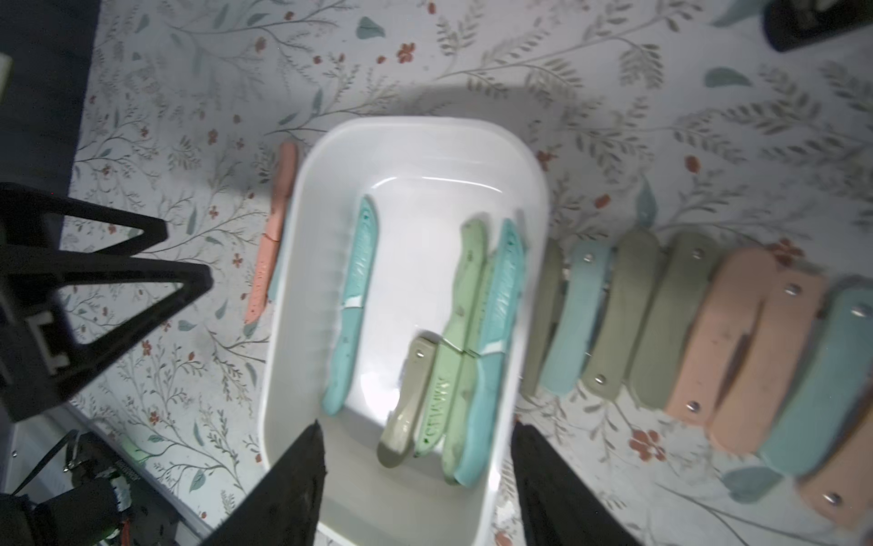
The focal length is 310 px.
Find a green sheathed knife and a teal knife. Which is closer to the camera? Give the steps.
Green sheathed knife: pixel (447, 366), depth ≈ 22.6 cm
Teal knife: pixel (368, 228), depth ≈ 25.3 cm
Compare the depths: 22.6 < 25.3
Closer: green sheathed knife
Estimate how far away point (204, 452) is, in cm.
32.6
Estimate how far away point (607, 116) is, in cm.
20.0
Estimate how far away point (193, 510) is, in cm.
32.8
